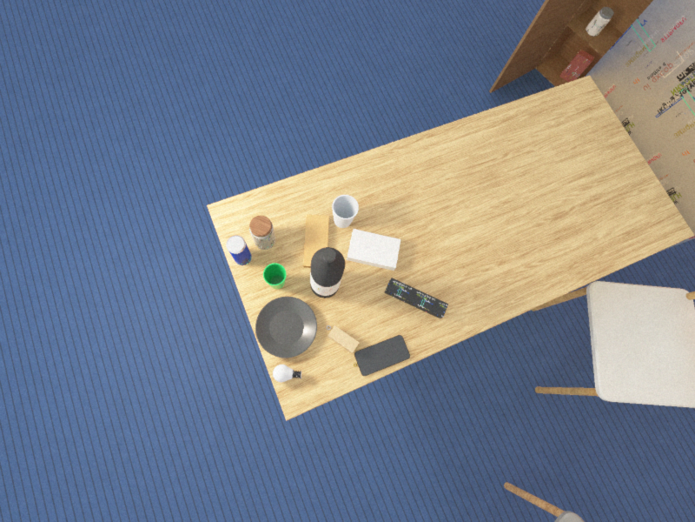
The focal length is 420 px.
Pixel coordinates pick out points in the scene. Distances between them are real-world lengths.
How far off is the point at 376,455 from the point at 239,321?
835 millimetres

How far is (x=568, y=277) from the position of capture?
1364mm

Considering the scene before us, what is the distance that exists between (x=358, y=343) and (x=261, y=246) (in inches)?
16.10

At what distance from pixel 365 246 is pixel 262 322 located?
0.38m

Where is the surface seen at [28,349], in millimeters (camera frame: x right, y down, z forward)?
(-1362, 376, 1788)

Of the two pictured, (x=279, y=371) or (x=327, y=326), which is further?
(x=327, y=326)

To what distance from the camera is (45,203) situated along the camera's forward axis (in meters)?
1.97

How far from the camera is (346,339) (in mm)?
1205

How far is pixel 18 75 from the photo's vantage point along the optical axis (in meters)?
2.14

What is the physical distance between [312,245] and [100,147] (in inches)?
57.09

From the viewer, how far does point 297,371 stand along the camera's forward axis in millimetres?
1182

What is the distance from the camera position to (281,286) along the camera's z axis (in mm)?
1252

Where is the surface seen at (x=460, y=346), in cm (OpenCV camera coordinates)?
(52.8, 39.9, 195.2)

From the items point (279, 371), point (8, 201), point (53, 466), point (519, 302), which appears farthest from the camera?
point (8, 201)

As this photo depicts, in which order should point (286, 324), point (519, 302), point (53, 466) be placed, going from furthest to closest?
1. point (53, 466)
2. point (519, 302)
3. point (286, 324)

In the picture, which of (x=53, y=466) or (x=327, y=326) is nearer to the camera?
(x=327, y=326)

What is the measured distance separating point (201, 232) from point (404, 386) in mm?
1186

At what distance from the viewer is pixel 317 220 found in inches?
51.98

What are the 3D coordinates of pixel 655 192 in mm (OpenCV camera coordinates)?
(1089, -241, 1482)

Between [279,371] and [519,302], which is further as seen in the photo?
[519,302]

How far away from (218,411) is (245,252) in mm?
930

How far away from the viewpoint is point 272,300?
4.049ft

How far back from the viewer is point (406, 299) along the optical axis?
125.9 centimetres
